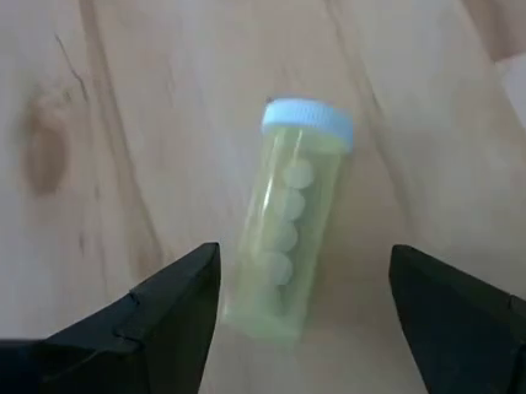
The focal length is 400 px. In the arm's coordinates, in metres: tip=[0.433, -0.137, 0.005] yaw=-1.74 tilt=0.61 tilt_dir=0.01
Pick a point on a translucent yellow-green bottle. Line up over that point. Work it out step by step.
Translucent yellow-green bottle: at (288, 235)
Spot straight below the gripper: (315, 267)
Offset right in the image ~ -0.009 m
Offset up in the image ~ 0.010 m
Image right, in the arm's axes = (cos(yaw), sin(yaw)) = (cos(-1.74), sin(-1.74)) = (-0.168, -0.986)
Image up, in the arm's axes = (-sin(yaw), cos(yaw)) = (0.986, -0.168)
Move = offset right * image right + offset up * image up = -0.009 * (-0.168, -0.986) + 0.010 * (0.986, -0.168) = (0.011, 0.007) m
New position = tip + move = (0.433, -0.137) + (0.011, 0.007) = (0.444, -0.130) m
Length of the move = sqrt(0.011**2 + 0.007**2) = 0.013 m
Lined up already (within 0.02 m)? 0.013 < 0.02, so yes
